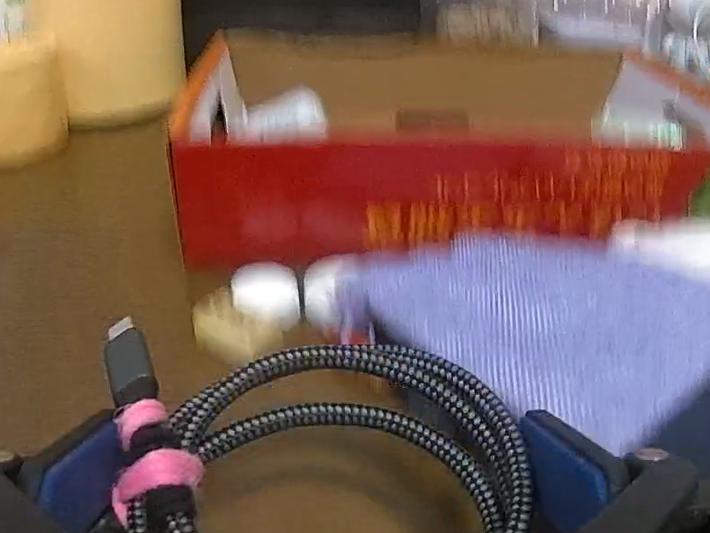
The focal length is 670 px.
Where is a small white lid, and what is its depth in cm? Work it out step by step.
Location: (263, 289)
Opposite edges: (231, 294), (299, 294)
Size in pixels = 299 − 231 = 68 px
True size ≈ 2.9 cm
Distance from the camera = focal length × true size ÷ size in pixels = 670 × 2.9 ÷ 68 = 28.6 cm
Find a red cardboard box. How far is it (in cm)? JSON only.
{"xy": [443, 138], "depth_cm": 28.7}
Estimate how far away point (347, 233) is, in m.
0.310
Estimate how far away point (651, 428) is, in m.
0.157
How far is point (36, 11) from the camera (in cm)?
49.3
